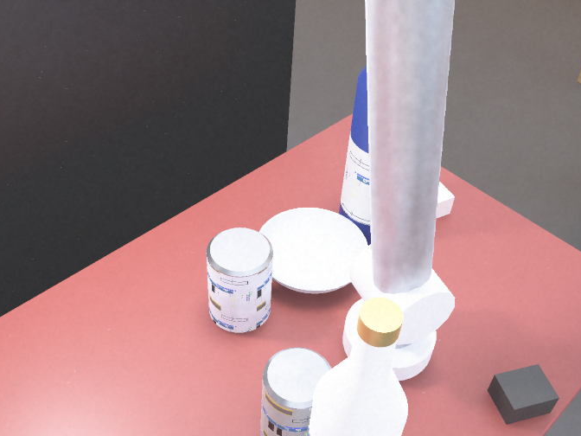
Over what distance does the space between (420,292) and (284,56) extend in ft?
2.080

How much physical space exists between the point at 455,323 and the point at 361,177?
21.4 cm

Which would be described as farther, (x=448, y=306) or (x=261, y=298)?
(x=261, y=298)

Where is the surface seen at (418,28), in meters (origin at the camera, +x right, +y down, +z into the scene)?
(0.087, -0.128, 0.458)

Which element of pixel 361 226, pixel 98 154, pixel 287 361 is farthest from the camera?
pixel 98 154

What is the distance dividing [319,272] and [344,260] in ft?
0.127

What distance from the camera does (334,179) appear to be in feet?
3.340

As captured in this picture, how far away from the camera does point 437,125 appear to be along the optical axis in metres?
0.535

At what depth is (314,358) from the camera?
0.646m

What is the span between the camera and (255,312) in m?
0.788

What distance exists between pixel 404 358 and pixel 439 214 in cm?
27.8

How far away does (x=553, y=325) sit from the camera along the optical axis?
2.763ft

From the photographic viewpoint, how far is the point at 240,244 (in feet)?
2.504

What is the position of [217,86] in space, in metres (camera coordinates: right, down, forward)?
(-0.118, -0.213, 1.107)

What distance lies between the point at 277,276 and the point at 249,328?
8.5cm

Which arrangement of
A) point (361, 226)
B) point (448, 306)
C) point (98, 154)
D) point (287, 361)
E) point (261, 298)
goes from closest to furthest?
point (287, 361) < point (448, 306) < point (261, 298) < point (361, 226) < point (98, 154)

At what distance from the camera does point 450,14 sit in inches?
18.36

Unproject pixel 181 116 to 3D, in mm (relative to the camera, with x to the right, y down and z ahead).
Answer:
(-172, -161, 1086)

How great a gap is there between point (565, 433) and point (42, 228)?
4.600 ft

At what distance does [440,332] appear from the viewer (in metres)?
0.826

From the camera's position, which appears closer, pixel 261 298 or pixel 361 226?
pixel 261 298

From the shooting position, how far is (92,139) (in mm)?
981

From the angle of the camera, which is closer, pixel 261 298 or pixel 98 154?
pixel 261 298
